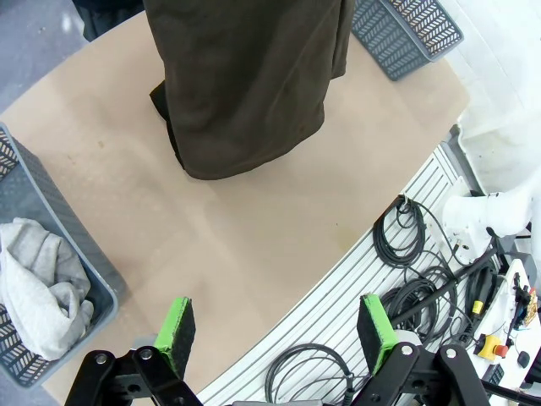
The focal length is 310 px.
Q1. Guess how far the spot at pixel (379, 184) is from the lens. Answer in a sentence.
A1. In camera coordinates, the spot at pixel (379, 184) has a depth of 566 mm.

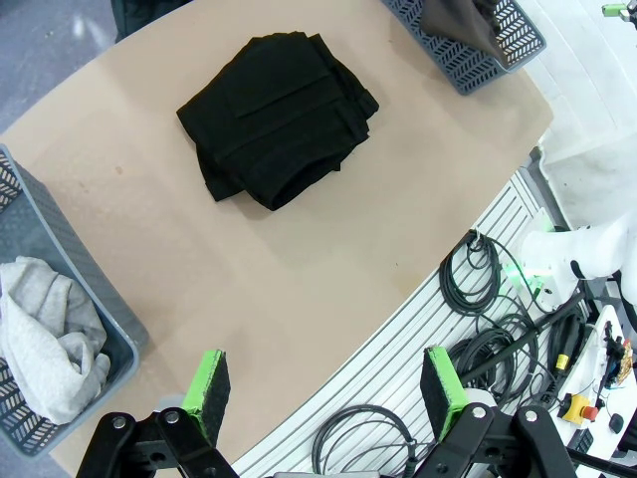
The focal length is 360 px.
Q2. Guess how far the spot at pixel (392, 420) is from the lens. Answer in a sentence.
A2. In camera coordinates, the spot at pixel (392, 420) has a depth of 650 mm.

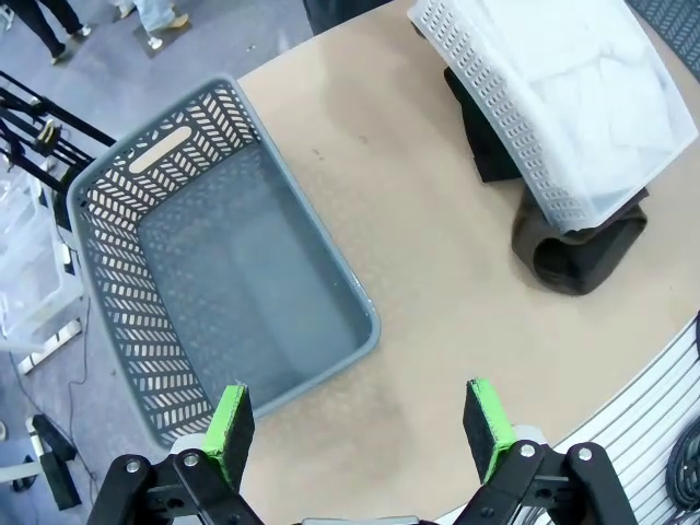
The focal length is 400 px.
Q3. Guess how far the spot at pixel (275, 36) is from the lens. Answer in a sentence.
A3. In camera coordinates, the spot at pixel (275, 36) has a depth of 1603 mm.

